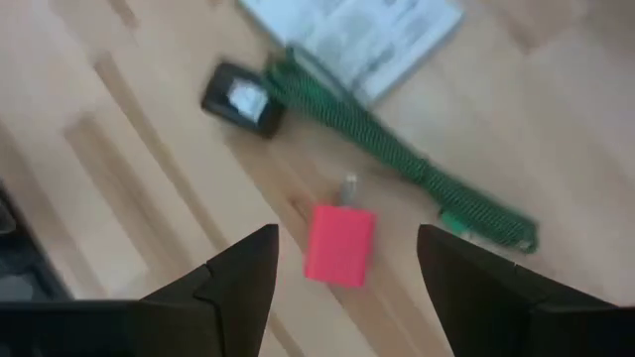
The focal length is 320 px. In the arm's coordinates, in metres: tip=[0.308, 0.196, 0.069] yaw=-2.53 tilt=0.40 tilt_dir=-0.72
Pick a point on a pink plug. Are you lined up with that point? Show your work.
Pink plug: pixel (342, 227)
Where the gripper would land: (350, 220)
Error right in the picture ≈ -0.004 m
Error up in the picture ≈ -0.004 m
Picture right, in the arm's axes = (cos(yaw), sin(yaw)) = (cos(-2.53), sin(-2.53)) = (-0.819, -0.574)
Picture up, in the arm's axes = (-sin(yaw), cos(yaw)) = (0.574, -0.819)
Move = error right * picture right + error up * picture up = -0.004 * (-0.819, -0.574) + (-0.004) * (0.574, -0.819) = (0.001, 0.006) m
Goal = tip + move = (0.308, 0.196) + (0.001, 0.006) = (0.309, 0.202) m
Length of the move = sqrt(0.001^2 + 0.006^2) = 0.006 m
Lined up (within 0.02 m)? 0.006 < 0.02, so yes
